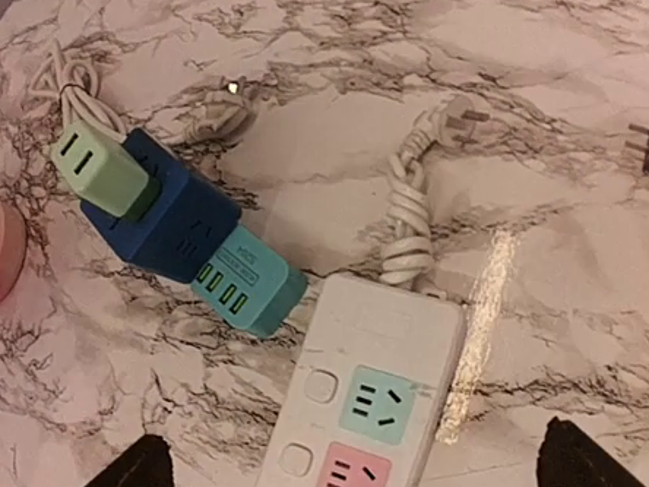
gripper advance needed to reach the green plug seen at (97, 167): 13 cm
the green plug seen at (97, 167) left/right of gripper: left
